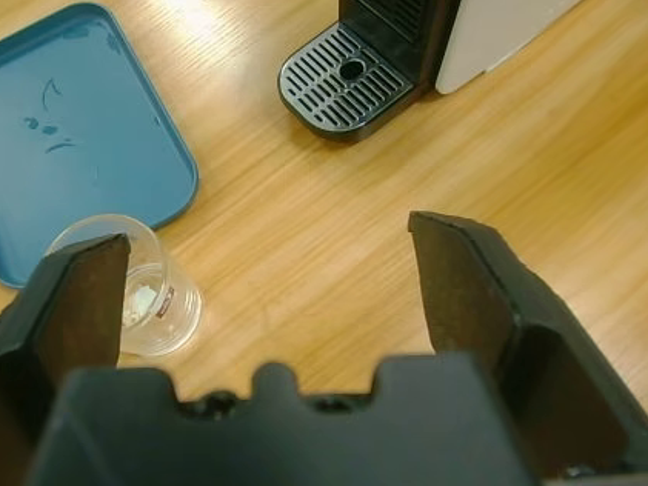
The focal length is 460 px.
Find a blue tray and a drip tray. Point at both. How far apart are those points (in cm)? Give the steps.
Blue tray: at (63, 136), depth ≈ 37.6 cm
Drip tray: at (337, 85), depth ≈ 33.2 cm
Difference across the image ≈ 22.0 cm
Depth difference = 37.6 − 33.2 = 4.4 cm
Distance = √(difference across the image² + depth difference²) = √(22.0² + 4.4²) = 22.4 cm
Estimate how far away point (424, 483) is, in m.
0.045
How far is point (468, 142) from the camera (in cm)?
33.2
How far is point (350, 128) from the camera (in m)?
0.319
